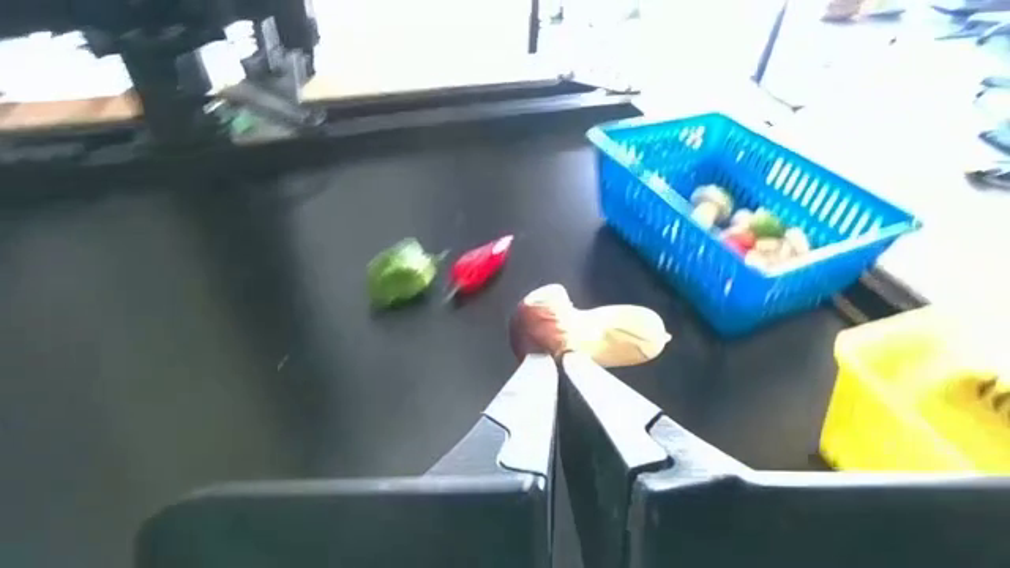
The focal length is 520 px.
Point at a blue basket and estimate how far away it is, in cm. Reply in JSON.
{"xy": [679, 261], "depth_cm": 28.7}
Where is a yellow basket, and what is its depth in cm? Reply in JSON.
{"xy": [923, 396], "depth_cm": 23.7}
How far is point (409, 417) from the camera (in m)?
0.235
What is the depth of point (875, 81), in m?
3.115
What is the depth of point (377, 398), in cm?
24.2
